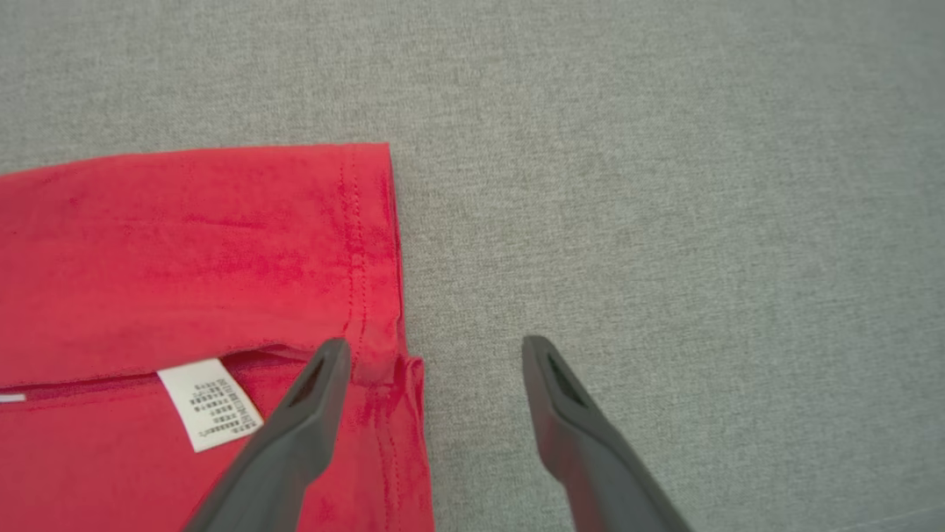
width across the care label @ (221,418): 2.3 centimeters
